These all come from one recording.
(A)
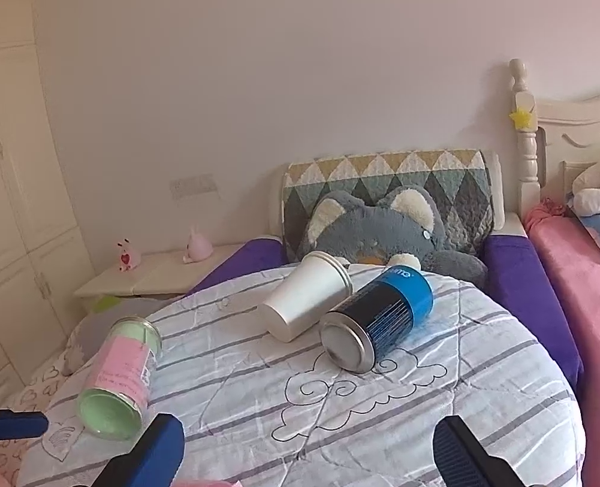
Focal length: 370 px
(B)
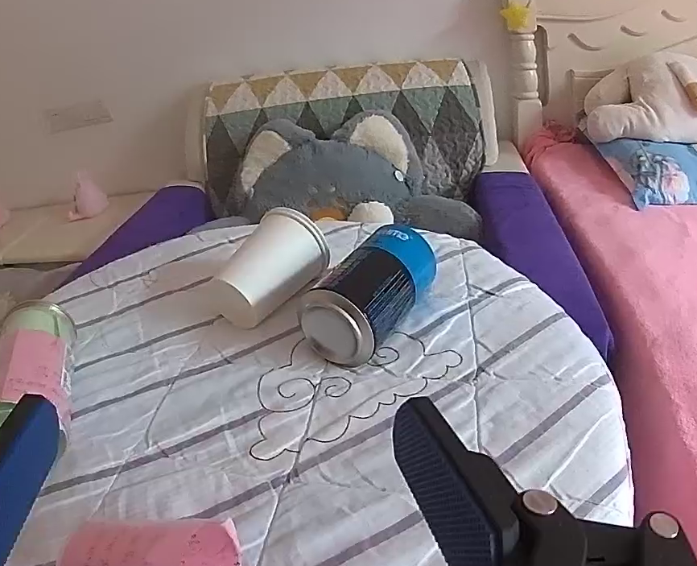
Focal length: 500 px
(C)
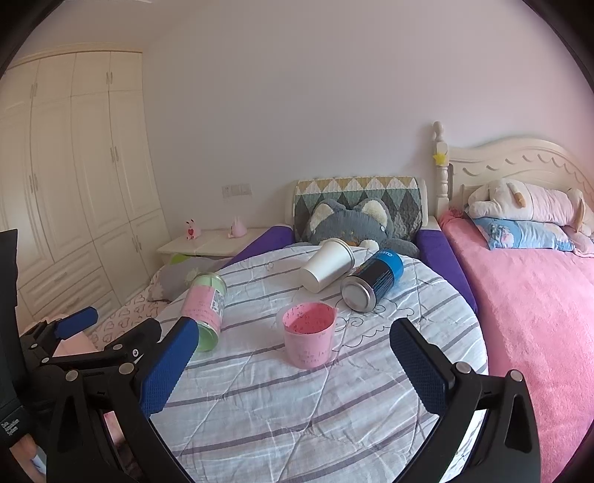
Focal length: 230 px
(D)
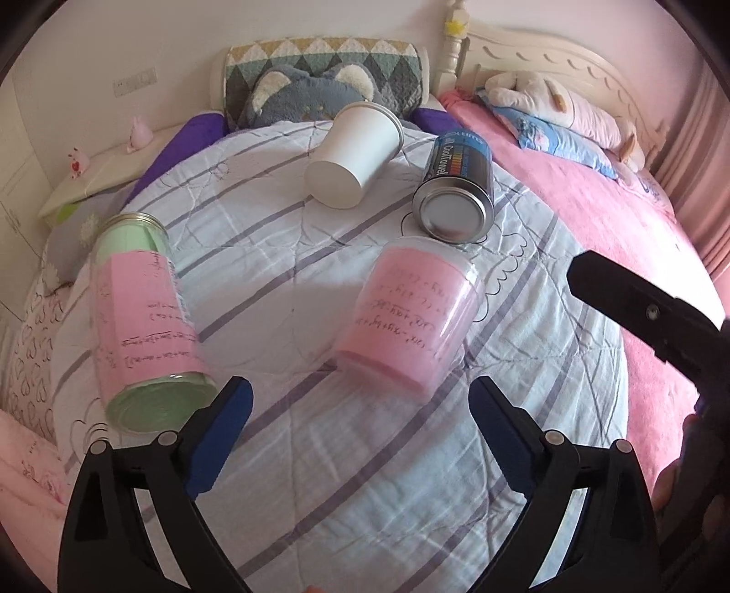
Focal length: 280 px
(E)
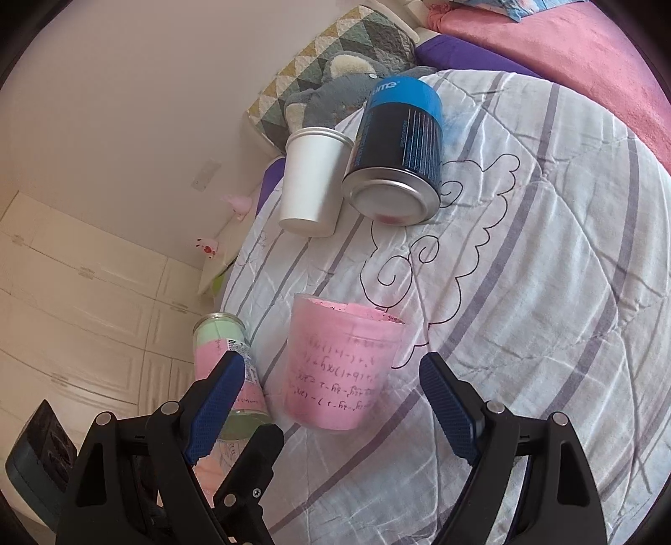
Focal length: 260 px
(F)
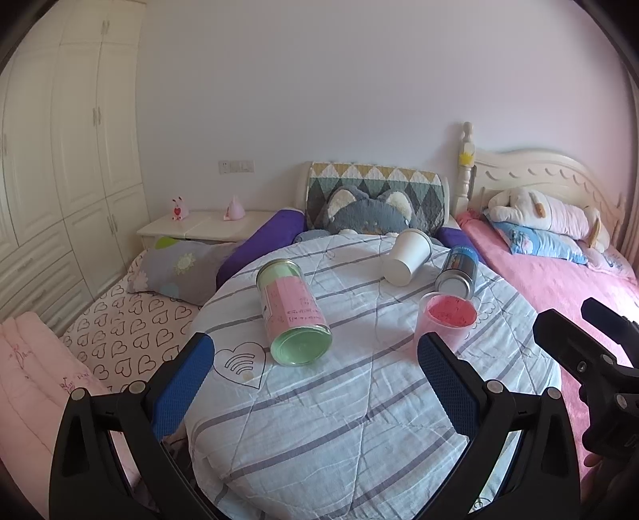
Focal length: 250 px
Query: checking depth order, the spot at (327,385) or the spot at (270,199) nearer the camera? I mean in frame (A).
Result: spot at (327,385)
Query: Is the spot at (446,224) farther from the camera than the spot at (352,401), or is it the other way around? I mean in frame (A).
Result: spot at (446,224)
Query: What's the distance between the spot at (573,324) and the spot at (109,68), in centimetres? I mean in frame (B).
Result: 142
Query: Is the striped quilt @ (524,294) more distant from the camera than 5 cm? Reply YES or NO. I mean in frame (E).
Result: YES
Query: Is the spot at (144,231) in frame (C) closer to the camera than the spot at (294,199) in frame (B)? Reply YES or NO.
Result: NO
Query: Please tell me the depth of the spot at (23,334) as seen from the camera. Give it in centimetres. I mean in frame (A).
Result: 157
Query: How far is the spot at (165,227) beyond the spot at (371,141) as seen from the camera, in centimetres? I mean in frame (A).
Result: 49
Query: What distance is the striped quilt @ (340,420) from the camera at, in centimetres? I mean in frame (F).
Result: 20
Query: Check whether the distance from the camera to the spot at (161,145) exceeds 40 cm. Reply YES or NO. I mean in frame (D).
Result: YES
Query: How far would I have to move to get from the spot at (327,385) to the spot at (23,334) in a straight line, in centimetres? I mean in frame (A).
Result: 201
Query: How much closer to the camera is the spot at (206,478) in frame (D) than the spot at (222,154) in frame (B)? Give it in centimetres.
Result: 110
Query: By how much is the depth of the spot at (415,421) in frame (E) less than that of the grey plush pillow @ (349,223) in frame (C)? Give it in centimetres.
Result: 87
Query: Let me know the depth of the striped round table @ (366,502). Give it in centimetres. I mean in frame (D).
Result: 12
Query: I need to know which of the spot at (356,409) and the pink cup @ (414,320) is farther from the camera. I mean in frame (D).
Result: spot at (356,409)
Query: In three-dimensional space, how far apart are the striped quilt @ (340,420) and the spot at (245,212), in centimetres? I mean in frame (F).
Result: 144
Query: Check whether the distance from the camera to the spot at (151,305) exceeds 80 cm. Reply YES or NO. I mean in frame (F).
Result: YES
